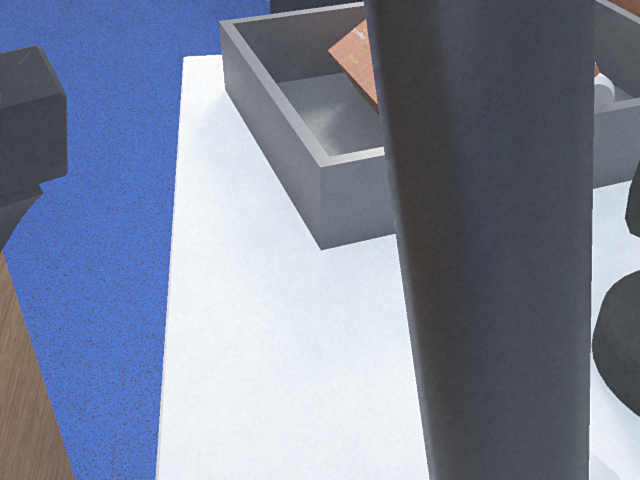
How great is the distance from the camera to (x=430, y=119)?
16.2cm

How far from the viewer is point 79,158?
252.5 cm

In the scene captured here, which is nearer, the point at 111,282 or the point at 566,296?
the point at 566,296

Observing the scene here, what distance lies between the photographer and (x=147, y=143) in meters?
2.601

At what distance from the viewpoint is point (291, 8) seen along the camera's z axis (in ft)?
8.623

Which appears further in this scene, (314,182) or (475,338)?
(314,182)

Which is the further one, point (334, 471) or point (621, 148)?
point (621, 148)

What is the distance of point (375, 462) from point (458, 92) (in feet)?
1.053

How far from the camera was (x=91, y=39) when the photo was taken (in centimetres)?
332.6

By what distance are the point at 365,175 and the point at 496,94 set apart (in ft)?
1.356

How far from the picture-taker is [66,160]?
1.140 ft

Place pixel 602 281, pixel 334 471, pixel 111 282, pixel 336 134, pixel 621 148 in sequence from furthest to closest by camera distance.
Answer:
pixel 111 282 → pixel 336 134 → pixel 621 148 → pixel 602 281 → pixel 334 471

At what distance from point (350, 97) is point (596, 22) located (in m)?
0.278

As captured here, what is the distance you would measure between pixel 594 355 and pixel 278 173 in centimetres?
30.7

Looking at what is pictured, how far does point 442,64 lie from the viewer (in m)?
0.155

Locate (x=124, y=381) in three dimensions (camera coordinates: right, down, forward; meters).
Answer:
(-0.441, 0.319, 1.738)

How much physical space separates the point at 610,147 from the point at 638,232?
8.76 inches

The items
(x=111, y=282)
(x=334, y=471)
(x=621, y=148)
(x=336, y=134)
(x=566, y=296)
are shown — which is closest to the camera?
(x=566, y=296)

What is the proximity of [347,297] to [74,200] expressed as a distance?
1.939 metres

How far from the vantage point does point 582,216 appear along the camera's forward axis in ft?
0.588

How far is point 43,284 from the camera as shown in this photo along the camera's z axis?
6.600 feet

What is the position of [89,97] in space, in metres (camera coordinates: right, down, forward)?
(-0.862, -0.533, 2.880)

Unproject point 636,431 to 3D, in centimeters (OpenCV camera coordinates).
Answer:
(18.6, 11.3, 45.3)
